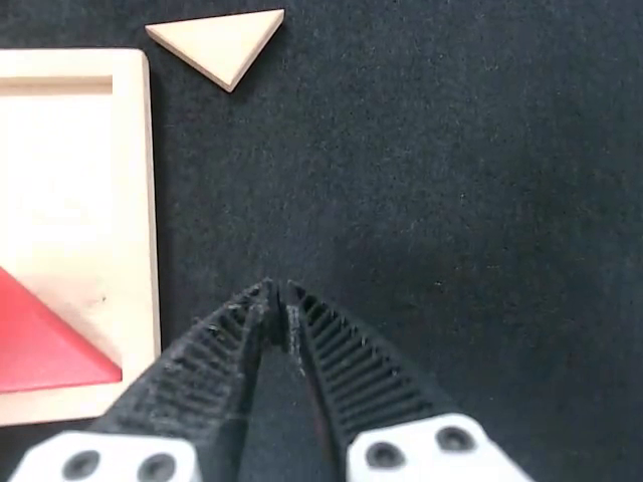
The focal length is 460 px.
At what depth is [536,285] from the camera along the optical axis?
0.174 meters

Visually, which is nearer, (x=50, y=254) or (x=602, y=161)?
(x=50, y=254)

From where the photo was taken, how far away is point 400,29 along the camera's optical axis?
180 millimetres

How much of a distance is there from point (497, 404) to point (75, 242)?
0.161 m

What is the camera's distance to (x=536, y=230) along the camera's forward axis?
0.578 feet

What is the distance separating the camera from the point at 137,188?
16.1 centimetres

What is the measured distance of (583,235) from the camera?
7.01 inches

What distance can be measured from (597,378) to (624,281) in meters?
0.039

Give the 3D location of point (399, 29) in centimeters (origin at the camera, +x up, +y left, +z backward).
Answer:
(8.0, -3.3, -18.0)

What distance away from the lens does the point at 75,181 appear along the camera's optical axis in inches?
6.29

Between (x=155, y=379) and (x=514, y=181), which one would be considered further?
(x=514, y=181)

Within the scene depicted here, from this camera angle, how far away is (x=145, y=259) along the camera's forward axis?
0.159 metres

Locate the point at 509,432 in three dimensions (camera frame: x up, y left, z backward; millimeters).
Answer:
(-72, -71, -167)

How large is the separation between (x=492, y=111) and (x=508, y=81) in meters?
0.014

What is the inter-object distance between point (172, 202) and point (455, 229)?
105 mm

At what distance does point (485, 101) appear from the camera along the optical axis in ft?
0.591

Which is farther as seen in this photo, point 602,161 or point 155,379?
point 602,161

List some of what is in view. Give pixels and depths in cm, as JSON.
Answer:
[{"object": "wooden tray", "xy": [60, 160], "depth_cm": 16.0}]
